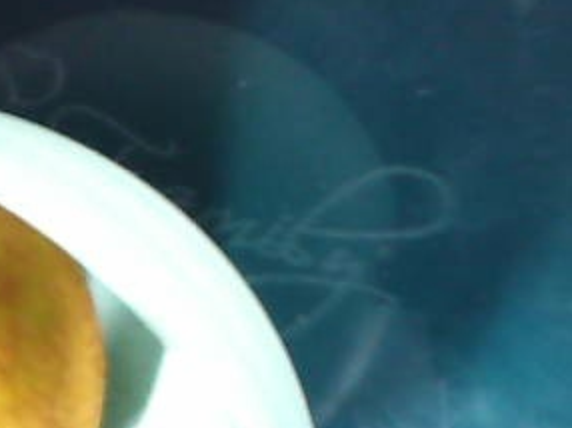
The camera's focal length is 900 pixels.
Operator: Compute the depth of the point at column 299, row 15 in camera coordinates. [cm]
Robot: 15.4 cm
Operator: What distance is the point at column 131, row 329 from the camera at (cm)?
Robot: 15.1 cm
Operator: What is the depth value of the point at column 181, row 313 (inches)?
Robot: 3.8 in
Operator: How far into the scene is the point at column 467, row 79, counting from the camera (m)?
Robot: 0.152 m
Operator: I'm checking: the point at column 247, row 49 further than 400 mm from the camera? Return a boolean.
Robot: false
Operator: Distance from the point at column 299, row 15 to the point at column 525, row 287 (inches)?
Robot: 2.4 in
